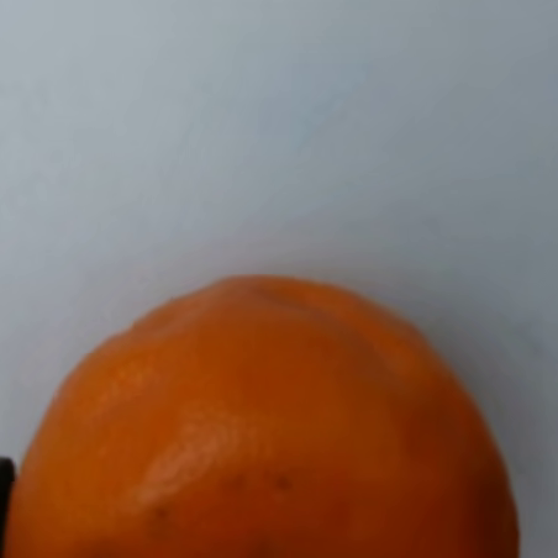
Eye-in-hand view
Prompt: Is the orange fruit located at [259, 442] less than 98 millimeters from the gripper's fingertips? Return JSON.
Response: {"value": true}

